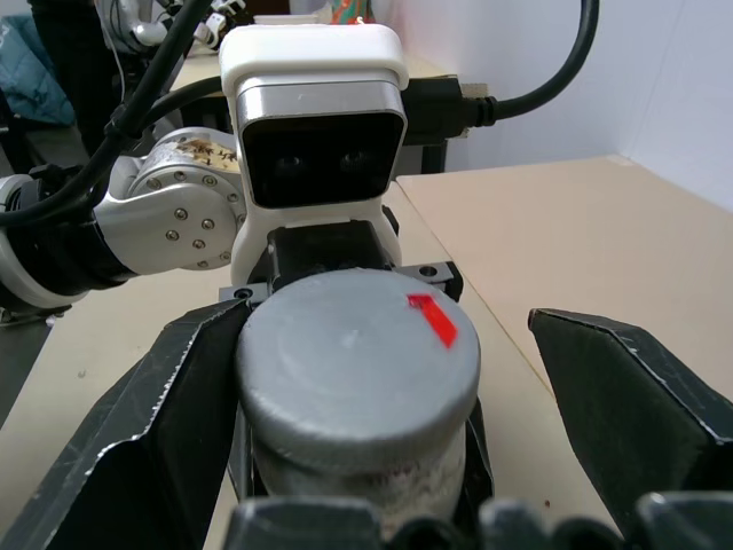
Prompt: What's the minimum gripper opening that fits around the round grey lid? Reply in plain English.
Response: The round grey lid measures 42 mm across.

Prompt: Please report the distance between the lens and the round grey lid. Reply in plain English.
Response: The round grey lid is at a depth of 83 mm.

